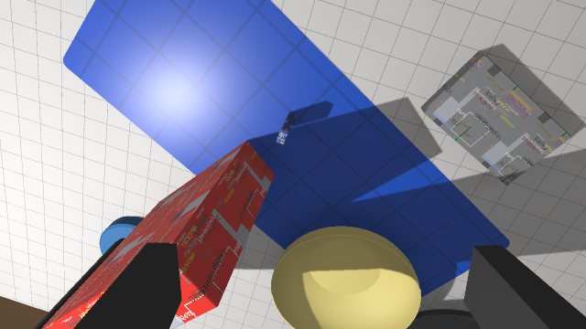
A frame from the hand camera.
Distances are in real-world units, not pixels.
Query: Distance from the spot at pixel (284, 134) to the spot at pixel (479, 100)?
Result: about 17.7 centimetres
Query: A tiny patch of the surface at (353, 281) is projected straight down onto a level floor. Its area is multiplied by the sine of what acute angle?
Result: about 90 degrees
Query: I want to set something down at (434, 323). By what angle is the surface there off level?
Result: about 0 degrees
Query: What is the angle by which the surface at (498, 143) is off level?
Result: about 0 degrees
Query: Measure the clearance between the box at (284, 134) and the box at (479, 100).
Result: about 12.3 centimetres
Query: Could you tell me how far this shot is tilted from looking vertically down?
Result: about 26 degrees
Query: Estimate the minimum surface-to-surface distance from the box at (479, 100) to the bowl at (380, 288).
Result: about 11.9 centimetres
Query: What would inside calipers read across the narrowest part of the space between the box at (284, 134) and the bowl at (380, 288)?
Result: about 10.7 centimetres
